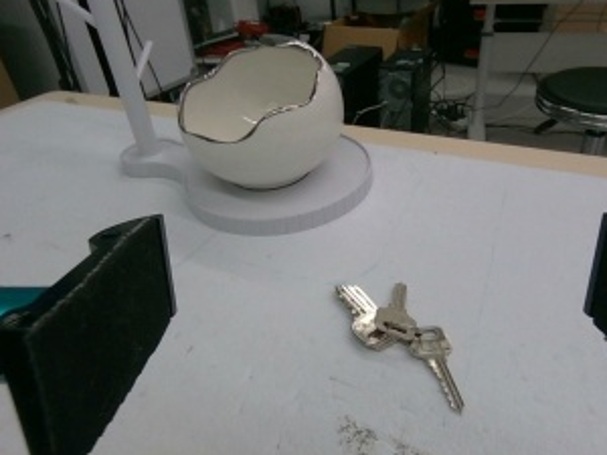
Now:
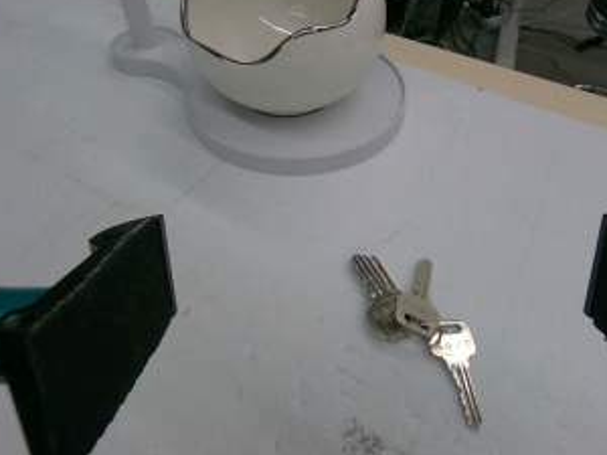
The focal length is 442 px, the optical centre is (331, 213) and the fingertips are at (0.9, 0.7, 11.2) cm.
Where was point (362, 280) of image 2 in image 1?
[346, 305]
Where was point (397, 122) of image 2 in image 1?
[365, 183]
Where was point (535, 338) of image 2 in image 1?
[505, 332]
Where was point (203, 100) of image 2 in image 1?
[199, 186]
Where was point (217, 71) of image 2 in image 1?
[209, 154]
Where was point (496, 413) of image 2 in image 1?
[477, 396]
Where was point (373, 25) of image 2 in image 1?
[333, 107]
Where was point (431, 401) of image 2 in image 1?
[417, 394]
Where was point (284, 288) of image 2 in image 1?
[276, 320]
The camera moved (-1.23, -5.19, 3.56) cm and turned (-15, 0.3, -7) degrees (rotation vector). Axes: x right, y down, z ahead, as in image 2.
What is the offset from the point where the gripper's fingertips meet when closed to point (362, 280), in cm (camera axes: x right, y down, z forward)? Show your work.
In image 1: (346, 305)
Lens distortion: small
Without the rotation = (346, 305) rotated by (15, -0.3, 7) degrees = (339, 189)
Shift in y = 189 − 280 = -91 px
Pixels from centre = 189 − 213 = -24 px
Depth = (focal length × move down − pixels from centre × move ahead) / shift = (442 × (-5.19) − (-24) × 3.56) / (-91) = (-2293.98 − (-85.44)) / (-91) = -2208.54 / (-91) = 24.3 cm
Right of the camera = (x − centre x) × depth / focal length = (362 − 331) × 24.3 / 442 = 1.7 cm
Down from the camera = (y − centre y) × depth / focal length = (280 − 213) × 24.3 / 442 = 3.7 cm
Offset = (right, down, depth) − fingertips = (1.7, 3.7, 24.3) − (0.9, 0.7, 11.2) = (0.8, 3.0, 13.1) cm
Is that point where the fingertips would close? no
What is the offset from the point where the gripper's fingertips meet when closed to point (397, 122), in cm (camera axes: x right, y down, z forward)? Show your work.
In image 1: (365, 183)
Lens distortion: small
Without the rotation = (365, 183) rotated by (15, -0.3, 7) degrees = (375, 67)
Shift in y = 67 − 122 = -55 px
Pixels from centre = 67 − 213 = -146 px
Depth = (focal length × move down − pixels from centre × move ahead) / shift = (442 × (-5.19) − (-146) × 3.56) / (-55) = (-2293.98 − (-519.76)) / (-55) = -1774.22 / (-55) = 32.3 cm
Right of the camera = (x − centre x) × depth / focal length = (397 − 331) × 32.3 / 442 = 4.8 cm
Down from the camera = (y − centre y) × depth / focal length = (122 − 213) × 32.3 / 442 = -6.6 cm
Offset = (right, down, depth) − fingertips = (4.8, -6.6, 32.3) − (0.9, 0.7, 11.2) = (3.9, -7.3, 21.1) cm
Is that point where the fingertips would close? no
